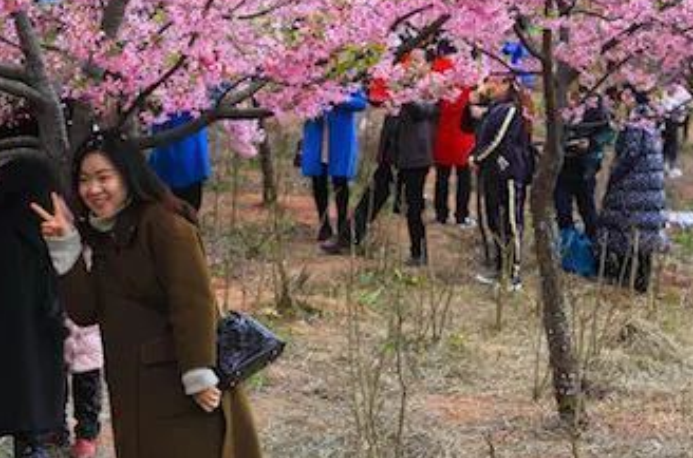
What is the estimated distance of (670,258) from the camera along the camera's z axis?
496 inches

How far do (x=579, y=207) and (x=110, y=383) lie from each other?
7.35 m

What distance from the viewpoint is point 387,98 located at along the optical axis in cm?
591

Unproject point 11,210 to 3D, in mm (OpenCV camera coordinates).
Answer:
(-1283, -69, 5990)

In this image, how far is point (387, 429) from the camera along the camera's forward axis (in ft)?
22.3

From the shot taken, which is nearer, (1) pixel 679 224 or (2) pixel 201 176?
(2) pixel 201 176

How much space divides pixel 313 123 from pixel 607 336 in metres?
3.61

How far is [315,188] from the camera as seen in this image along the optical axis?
1239cm

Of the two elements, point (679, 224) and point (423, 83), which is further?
point (679, 224)

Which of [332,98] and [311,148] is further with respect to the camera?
[311,148]

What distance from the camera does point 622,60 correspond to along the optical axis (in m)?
8.18

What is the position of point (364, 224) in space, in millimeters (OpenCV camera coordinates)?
(132, -34, 12038)

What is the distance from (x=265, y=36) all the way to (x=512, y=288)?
540 centimetres

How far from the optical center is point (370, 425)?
20.5 feet

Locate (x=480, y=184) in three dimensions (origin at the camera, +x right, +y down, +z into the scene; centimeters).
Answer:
(95, -32, 1149)

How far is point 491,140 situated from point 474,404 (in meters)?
3.60

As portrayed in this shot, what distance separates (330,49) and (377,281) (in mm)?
5809

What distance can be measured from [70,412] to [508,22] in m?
2.87

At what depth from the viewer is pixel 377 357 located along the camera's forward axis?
324 inches

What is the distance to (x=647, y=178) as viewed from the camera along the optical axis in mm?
10402

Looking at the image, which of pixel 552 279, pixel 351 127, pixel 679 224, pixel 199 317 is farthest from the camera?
pixel 679 224

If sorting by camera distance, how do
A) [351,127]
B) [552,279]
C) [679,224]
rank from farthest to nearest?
1. [679,224]
2. [351,127]
3. [552,279]

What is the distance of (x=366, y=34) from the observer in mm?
5164
